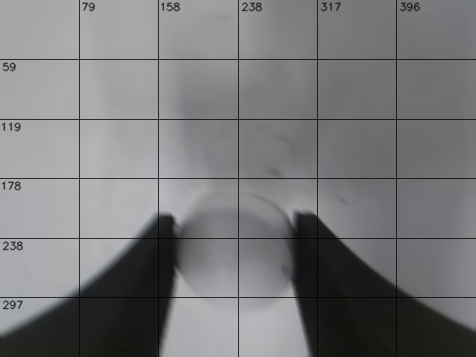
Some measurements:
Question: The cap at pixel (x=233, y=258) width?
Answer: approx. 0.036m

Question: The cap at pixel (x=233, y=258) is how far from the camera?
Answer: approx. 0.108m

